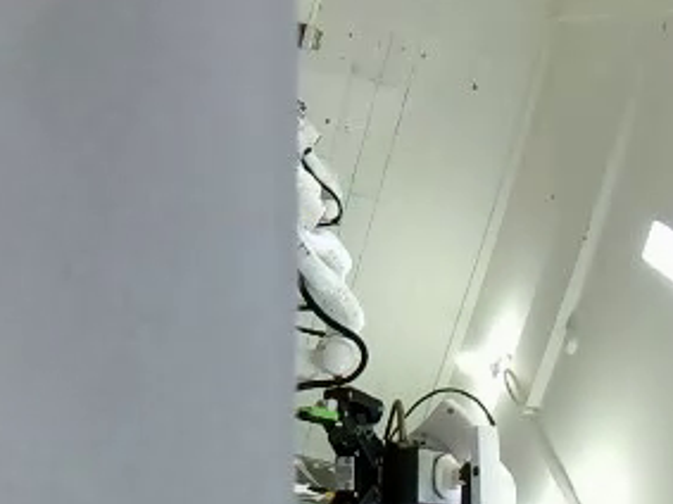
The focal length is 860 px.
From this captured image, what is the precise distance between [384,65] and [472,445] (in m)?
5.026

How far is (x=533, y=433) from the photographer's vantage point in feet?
14.577

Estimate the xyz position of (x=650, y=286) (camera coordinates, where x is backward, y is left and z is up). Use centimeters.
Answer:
(-345.2, -132.3, -13.3)

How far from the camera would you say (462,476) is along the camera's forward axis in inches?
30.06

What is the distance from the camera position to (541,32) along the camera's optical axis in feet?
18.178

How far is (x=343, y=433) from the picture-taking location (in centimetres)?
74.5

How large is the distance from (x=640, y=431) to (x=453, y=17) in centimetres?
319.9

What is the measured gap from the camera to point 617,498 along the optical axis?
3.318 metres

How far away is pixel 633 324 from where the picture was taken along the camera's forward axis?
11.668 ft

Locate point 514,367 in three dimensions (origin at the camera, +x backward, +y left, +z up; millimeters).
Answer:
(-5127, -1093, -690)

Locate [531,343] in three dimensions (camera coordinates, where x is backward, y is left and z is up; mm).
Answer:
(-4905, -1142, -522)

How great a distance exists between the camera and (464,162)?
19.154ft

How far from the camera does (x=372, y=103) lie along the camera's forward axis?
567.3cm

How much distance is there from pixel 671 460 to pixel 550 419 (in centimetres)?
136.6

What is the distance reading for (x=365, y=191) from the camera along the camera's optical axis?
586.9cm

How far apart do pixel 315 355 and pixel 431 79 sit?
11.774 ft
